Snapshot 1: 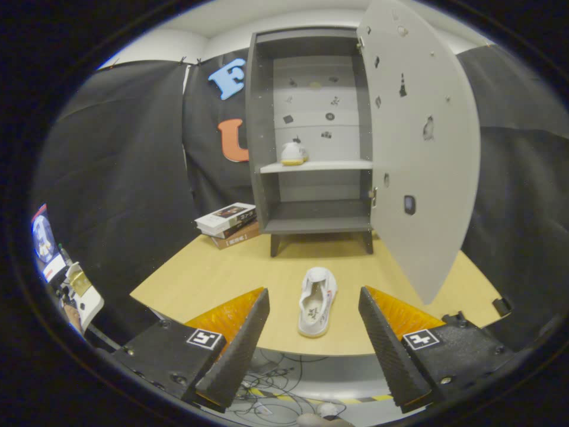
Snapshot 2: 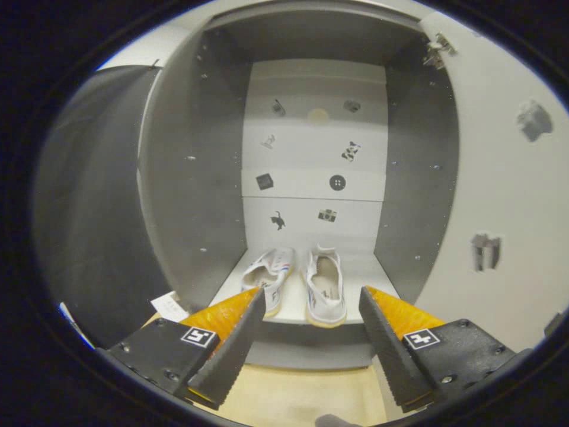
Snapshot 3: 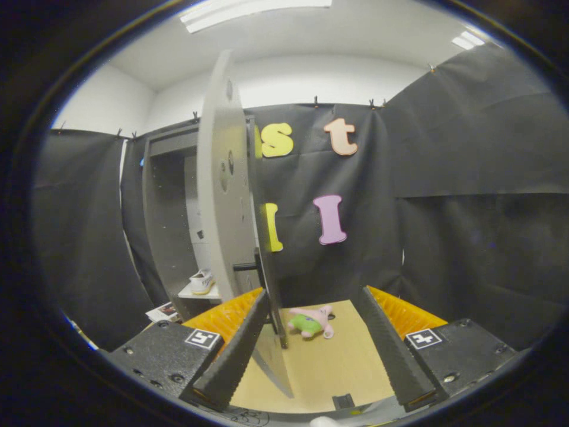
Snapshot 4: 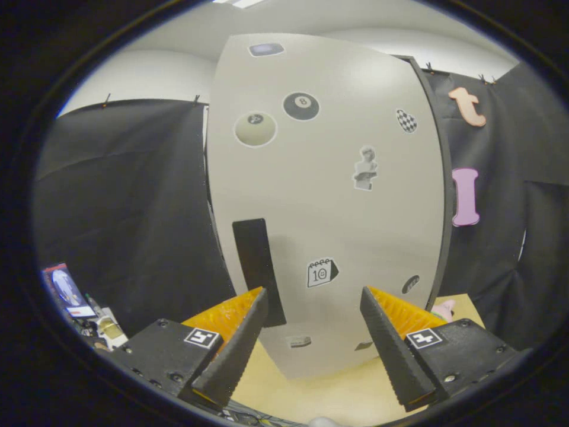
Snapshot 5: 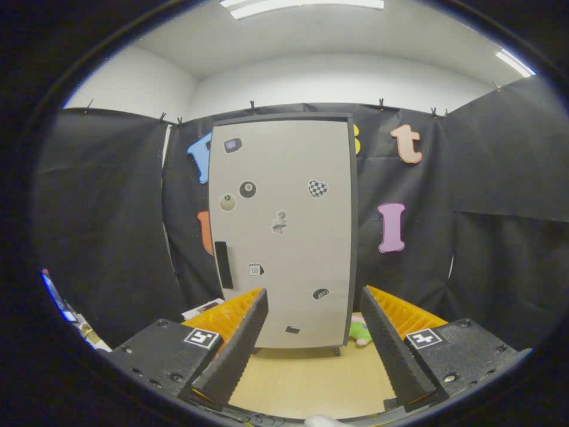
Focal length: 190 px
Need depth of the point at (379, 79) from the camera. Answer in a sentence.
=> It's roughly 88.2 cm from the lens.
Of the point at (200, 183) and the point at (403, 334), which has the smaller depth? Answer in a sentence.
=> The point at (403, 334) is the nearer one.
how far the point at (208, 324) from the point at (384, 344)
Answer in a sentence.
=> I get 10.8 cm.
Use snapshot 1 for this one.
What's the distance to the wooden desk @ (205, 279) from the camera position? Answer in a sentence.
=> The depth is 53.7 cm.
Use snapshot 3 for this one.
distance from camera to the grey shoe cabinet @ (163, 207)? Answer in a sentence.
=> The depth is 62.2 cm.
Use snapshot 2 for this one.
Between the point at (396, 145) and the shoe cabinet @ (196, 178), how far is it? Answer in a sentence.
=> I get 39.6 cm.
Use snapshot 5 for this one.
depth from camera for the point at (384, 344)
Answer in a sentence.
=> The depth is 7.4 cm.
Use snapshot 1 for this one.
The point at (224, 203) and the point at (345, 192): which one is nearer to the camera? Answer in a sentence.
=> The point at (345, 192) is in front.
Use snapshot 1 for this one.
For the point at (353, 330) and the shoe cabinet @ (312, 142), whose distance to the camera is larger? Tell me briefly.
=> The shoe cabinet @ (312, 142).
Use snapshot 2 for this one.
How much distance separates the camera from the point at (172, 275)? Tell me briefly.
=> 22.0 cm, roughly.
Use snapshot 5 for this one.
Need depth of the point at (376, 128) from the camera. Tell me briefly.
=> Maybe 91.0 cm.
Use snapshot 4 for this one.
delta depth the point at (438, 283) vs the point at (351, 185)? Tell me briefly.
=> Estimated 8.5 cm.
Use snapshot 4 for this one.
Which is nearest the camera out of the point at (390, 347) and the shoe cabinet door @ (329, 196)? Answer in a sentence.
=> It's the point at (390, 347).
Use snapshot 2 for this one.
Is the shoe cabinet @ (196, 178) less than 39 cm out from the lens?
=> yes
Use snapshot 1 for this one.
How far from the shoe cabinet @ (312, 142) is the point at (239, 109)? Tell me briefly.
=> Looks like 61.1 cm.
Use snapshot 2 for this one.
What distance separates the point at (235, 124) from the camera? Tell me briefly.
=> Maybe 37.9 cm.
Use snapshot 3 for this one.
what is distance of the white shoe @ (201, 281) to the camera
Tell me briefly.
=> About 58.5 cm from the camera.
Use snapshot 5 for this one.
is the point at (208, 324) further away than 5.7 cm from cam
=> yes
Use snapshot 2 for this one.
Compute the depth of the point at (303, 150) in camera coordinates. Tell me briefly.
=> About 42.6 cm.
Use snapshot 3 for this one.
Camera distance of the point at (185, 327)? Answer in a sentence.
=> The camera is 7.5 cm from the point at (185, 327).
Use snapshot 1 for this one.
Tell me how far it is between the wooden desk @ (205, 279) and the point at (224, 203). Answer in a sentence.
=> It's about 74.1 cm.
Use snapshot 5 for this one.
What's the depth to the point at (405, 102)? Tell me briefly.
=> About 85.2 cm from the camera.
